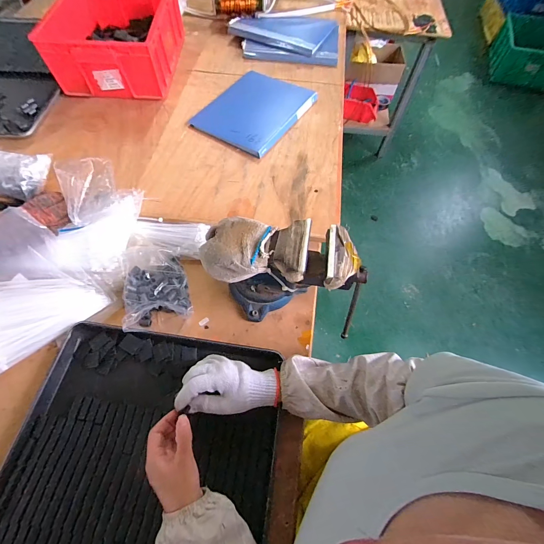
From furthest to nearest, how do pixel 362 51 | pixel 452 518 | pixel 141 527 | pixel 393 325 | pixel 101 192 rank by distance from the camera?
pixel 362 51
pixel 393 325
pixel 101 192
pixel 141 527
pixel 452 518

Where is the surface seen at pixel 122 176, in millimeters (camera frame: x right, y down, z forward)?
(-362, -230, 699)

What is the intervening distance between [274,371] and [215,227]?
0.267 metres

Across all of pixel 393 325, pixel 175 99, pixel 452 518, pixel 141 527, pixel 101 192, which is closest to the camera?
pixel 452 518

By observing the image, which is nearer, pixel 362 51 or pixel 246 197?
pixel 246 197

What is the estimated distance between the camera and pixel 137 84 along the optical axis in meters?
0.808

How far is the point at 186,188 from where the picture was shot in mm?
687

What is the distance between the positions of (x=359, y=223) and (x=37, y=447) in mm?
1477

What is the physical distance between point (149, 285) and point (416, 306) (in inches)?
43.82

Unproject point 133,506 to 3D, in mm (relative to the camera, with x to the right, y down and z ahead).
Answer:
(-199, 336, 413)

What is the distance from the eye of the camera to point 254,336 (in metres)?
0.543

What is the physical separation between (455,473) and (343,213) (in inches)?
59.37

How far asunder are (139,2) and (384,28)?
985 mm

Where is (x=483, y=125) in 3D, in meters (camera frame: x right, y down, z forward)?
(1.248, -0.868, 1.704)

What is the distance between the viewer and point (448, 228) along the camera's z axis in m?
1.517

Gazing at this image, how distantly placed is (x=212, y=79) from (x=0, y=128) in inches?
23.42

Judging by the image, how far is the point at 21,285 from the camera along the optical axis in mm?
557

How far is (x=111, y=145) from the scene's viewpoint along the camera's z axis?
75.7 cm

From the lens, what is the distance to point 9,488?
1.358 ft

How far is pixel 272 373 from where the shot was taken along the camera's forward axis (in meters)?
0.465

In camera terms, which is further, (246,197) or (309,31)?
(309,31)

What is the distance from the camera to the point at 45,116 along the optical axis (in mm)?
787

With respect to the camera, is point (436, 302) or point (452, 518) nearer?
point (452, 518)
